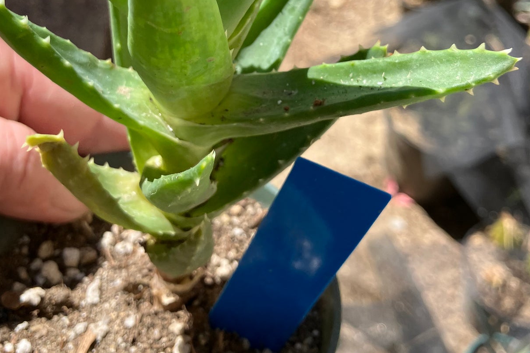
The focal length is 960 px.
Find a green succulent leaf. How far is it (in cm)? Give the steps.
Position in the image: (342, 91)
Edge pixels: (174, 124), (512, 58)
Apparent span = √((512 − 174)² + (124 − 58)²) = 344 px
Real span ≈ 7.7 cm
Distance from the camera = focal length × real span / apparent span = 960 × 7.7 / 344 = 21.5 cm
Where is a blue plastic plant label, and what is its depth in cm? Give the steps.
Position in the image: (295, 253)
Edge pixels: (240, 335), (350, 177)
Apparent span = √((350 − 240)² + (335 − 177)²) = 193 px
Real span ≈ 5.0 cm
Distance from the camera = focal length × real span / apparent span = 960 × 5.0 / 193 = 24.9 cm
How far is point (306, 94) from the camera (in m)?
0.216
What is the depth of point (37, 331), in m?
0.278
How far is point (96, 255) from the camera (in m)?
0.299
